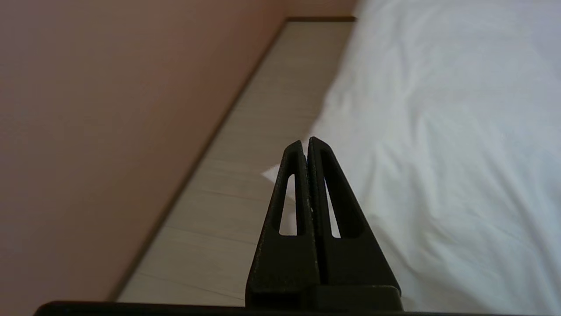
The spot at (256, 229) sits 43.9 inches from the camera.
The spot at (24, 93) sits 26.1 inches from the camera.
The spot at (473, 265) sits 18.6 inches from the camera.
The spot at (87, 139) sits 32.4 inches from the camera.
The spot at (182, 30) sits 47.1 inches from the camera.
The spot at (95, 251) sits 34.8 inches from the camera.
